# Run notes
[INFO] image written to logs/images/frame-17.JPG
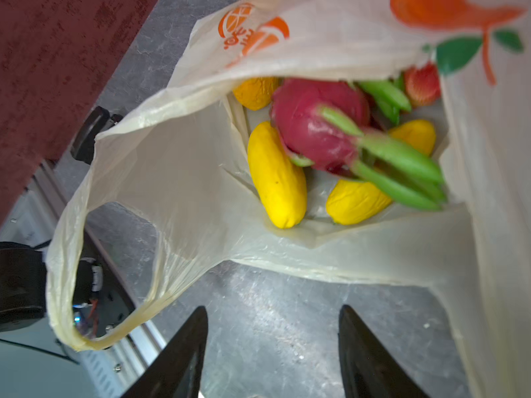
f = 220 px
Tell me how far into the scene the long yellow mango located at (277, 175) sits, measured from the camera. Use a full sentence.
From where the picture was taken, the long yellow mango located at (277, 175) is about 22.9 cm away.
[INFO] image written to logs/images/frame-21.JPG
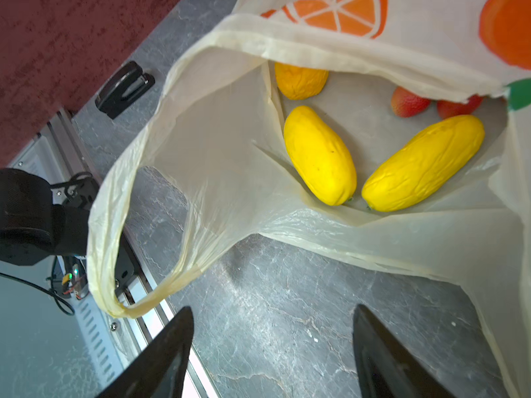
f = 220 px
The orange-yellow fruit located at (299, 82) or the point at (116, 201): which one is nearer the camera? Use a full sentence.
Of the two, the orange-yellow fruit located at (299, 82) and the point at (116, 201), the one nearest the camera is the point at (116, 201).
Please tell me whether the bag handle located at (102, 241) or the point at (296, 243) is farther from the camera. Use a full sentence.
Of the bag handle located at (102, 241) and the point at (296, 243), the one with the larger depth is the point at (296, 243).
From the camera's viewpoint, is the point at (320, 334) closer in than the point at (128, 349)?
yes
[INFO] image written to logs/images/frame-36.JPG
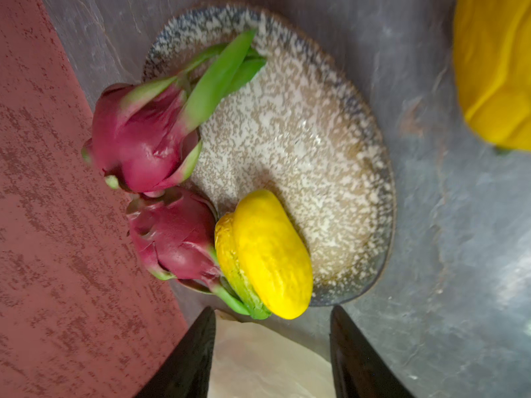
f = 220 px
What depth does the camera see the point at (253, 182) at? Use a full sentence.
Relative to the camera, the point at (253, 182) sits at a depth of 21.5 cm.
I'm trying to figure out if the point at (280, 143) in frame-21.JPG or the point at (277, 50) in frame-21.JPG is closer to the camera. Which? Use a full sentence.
Of the point at (280, 143) in frame-21.JPG and the point at (277, 50) in frame-21.JPG, the camera is closer to the point at (277, 50) in frame-21.JPG.
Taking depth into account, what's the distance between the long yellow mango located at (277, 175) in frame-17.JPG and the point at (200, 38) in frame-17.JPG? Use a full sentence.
The vector from the long yellow mango located at (277, 175) in frame-17.JPG to the point at (200, 38) in frame-17.JPG has a length of 16.9 cm.
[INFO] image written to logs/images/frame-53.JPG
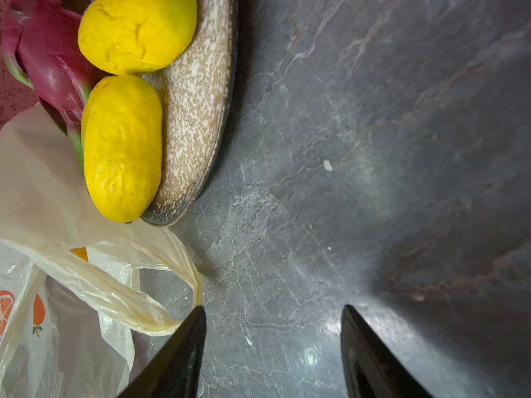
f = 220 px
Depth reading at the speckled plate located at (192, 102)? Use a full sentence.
In camera coordinates, the speckled plate located at (192, 102) has a depth of 16.5 cm.
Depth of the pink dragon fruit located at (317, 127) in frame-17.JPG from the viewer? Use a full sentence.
The range from the camera to the pink dragon fruit located at (317, 127) in frame-17.JPG is 18.5 cm.
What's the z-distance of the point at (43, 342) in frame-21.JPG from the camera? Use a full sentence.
Looking through the camera, the point at (43, 342) in frame-21.JPG is about 33.7 cm away.
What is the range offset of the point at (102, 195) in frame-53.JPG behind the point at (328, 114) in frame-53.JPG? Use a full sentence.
From the camera, the point at (102, 195) in frame-53.JPG is more distant than the point at (328, 114) in frame-53.JPG by 7.9 cm.
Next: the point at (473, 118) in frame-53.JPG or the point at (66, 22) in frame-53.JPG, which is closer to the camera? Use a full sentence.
Of the point at (473, 118) in frame-53.JPG and the point at (66, 22) in frame-53.JPG, the one in front from the camera's view is the point at (473, 118) in frame-53.JPG.
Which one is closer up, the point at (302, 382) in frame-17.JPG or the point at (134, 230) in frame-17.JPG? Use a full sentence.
In the depth comparison of the point at (302, 382) in frame-17.JPG and the point at (134, 230) in frame-17.JPG, the closer one is the point at (302, 382) in frame-17.JPG.
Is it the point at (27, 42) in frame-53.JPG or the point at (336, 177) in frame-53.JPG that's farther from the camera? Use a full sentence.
Checking the point at (27, 42) in frame-53.JPG against the point at (336, 177) in frame-53.JPG, the farther from the camera turns out to be the point at (27, 42) in frame-53.JPG.
